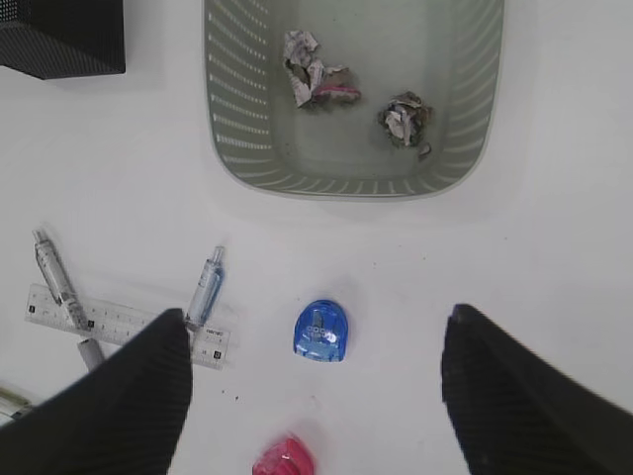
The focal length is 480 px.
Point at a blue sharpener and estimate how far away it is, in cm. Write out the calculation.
Position in the image: (321, 332)
Edges: (318, 361), (324, 299)
Size in pixels = sqrt((324 - 318)^2 + (361 - 299)^2) = 62 px
Physical size: about 4.2 cm
Depth = focal length * physical size / size in pixels = 480 * 4.2 / 62 = 32.5 cm
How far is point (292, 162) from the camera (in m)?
0.348
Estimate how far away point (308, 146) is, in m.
0.349
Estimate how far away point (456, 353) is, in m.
0.108
